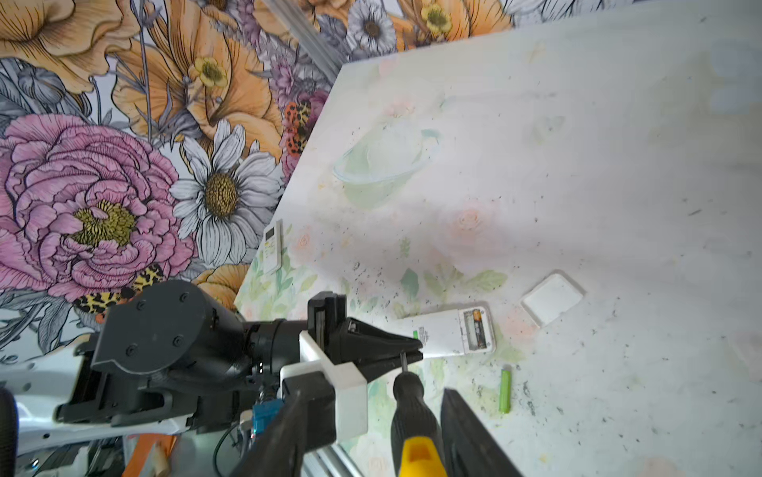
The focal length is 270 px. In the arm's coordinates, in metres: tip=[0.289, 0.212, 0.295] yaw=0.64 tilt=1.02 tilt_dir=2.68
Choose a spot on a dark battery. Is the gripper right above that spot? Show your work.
Dark battery: pixel (479, 330)
Spot straight below the gripper: (516, 381)
Error right in the image ~ -0.029 m
Error up in the image ~ 0.054 m
Image right, in the arm's axes = (cos(yaw), sin(yaw)) = (cos(0.64), sin(0.64)) = (0.802, 0.597)
Image up, in the arm's axes = (-sin(yaw), cos(yaw)) = (-0.597, 0.802)
Move = error right * image right + error up * image up = -0.029 * (0.802, 0.597) + 0.054 * (-0.597, 0.802) = (-0.055, 0.026) m
New position = tip + move = (0.289, 0.212) + (-0.055, 0.026) = (0.234, 0.238) m
Length of the move = sqrt((-0.055)**2 + 0.026**2) = 0.061 m
Lined up (within 0.02 m)? 0.061 >= 0.02, so no
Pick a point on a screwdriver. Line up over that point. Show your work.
Screwdriver: pixel (412, 408)
Spot straight below the gripper: (516, 381)
Error right in the image ~ -0.011 m
Error up in the image ~ -0.006 m
Image right, in the arm's axes = (cos(yaw), sin(yaw)) = (cos(0.64), sin(0.64)) = (0.802, 0.597)
Image up, in the arm's axes = (-sin(yaw), cos(yaw)) = (-0.597, 0.802)
Move = error right * image right + error up * image up = -0.011 * (0.802, 0.597) + (-0.006) * (-0.597, 0.802) = (-0.005, -0.011) m
New position = tip + move = (0.289, 0.212) + (-0.005, -0.011) = (0.284, 0.201) m
Length of the move = sqrt((-0.005)**2 + (-0.011)**2) = 0.012 m
Lined up before the move (within 0.02 m)? 0.012 < 0.02, so yes
